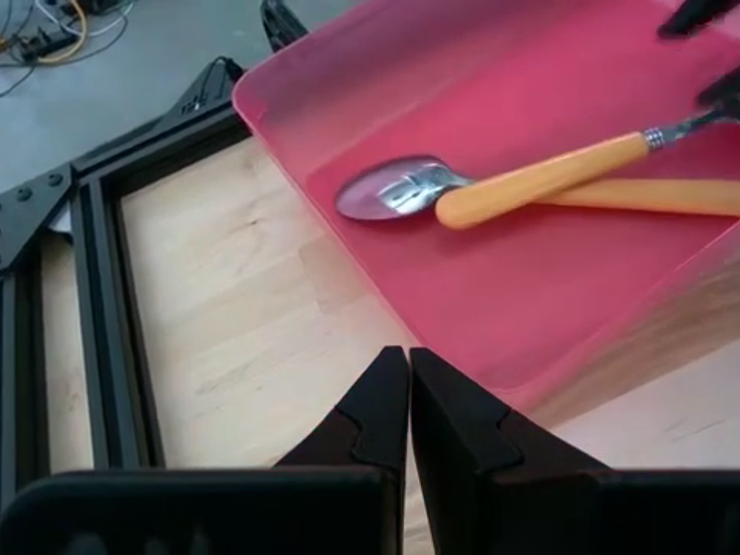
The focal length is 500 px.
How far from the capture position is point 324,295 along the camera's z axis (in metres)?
0.24

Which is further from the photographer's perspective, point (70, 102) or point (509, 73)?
point (70, 102)

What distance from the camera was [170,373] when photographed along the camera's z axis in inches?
9.29

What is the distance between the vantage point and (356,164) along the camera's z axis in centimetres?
27.7

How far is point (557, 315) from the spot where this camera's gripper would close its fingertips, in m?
0.13

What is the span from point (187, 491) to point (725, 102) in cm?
27.2

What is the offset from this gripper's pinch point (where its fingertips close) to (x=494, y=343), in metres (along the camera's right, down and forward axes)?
(0.045, 0.008, 0.103)

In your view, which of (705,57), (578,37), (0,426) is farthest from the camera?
(578,37)

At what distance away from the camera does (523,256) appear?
230mm

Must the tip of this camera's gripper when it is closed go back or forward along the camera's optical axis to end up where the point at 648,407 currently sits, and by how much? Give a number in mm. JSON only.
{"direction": "forward", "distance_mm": 80}

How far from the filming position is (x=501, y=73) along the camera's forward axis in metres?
0.29

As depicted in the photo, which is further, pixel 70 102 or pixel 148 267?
pixel 70 102

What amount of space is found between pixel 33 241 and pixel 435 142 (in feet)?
0.76

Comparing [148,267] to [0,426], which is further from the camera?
[148,267]

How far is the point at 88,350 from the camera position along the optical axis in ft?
0.75

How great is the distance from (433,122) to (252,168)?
0.11 m

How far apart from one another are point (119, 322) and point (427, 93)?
0.21 m

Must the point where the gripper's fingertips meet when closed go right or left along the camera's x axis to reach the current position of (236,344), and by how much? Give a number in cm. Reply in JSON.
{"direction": "left", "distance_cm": 7.2}

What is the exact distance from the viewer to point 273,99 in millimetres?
290

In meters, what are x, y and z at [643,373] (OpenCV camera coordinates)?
(0.107, 0.038, 0.196)

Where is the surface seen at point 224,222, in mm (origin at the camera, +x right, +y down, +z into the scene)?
(-81, -30, 276)

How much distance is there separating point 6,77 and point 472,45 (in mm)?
2490

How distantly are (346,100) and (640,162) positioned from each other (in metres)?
0.16

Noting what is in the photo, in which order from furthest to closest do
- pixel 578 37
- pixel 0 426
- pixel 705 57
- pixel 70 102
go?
pixel 70 102, pixel 578 37, pixel 705 57, pixel 0 426

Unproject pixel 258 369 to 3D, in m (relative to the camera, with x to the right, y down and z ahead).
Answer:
(-0.051, 0.042, 0.228)

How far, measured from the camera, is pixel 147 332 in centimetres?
25.1

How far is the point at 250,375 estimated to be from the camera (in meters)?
0.23
